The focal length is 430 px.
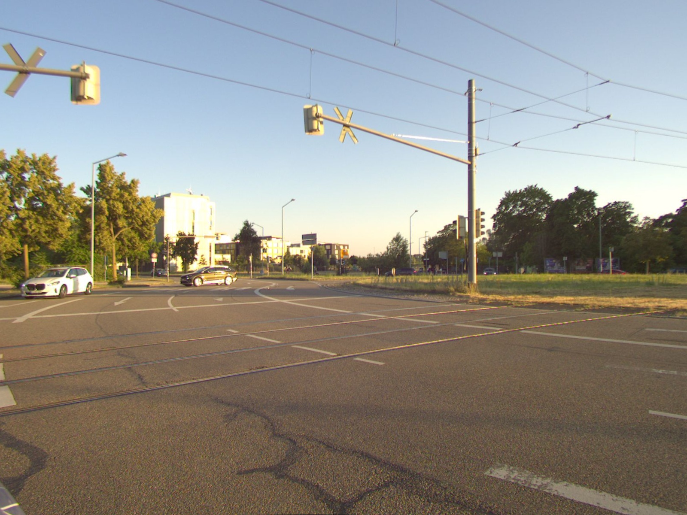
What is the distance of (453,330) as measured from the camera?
30.3 ft

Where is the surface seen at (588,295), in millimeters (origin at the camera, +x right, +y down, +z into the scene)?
(9811, 1481, 17946)

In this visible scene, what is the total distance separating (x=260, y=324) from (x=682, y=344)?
329 inches

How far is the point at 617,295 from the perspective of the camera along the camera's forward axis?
18.0 m

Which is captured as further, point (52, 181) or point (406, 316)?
point (52, 181)

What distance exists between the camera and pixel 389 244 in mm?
78619

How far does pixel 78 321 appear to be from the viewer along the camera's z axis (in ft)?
37.8

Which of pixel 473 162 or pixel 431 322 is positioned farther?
pixel 473 162

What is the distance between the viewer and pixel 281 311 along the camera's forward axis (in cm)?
1337

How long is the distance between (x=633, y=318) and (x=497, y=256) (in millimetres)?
68655

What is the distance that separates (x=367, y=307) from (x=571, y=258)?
7866 cm

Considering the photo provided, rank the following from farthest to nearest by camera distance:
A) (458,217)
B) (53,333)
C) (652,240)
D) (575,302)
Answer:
(652,240)
(458,217)
(575,302)
(53,333)

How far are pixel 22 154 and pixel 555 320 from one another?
106ft

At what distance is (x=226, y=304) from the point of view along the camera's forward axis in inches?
647

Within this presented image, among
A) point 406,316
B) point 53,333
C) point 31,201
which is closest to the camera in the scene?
point 53,333

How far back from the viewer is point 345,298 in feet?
61.2

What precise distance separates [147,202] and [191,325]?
100ft

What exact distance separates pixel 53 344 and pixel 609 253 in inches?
3626

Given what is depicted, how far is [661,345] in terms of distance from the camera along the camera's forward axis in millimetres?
7543

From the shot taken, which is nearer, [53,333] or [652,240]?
[53,333]

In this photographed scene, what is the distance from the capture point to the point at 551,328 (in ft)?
30.6

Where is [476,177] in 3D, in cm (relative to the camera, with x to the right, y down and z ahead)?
(536, -314, 1778)

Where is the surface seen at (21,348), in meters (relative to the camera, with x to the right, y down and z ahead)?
(-5.91, 1.63, 7.49)
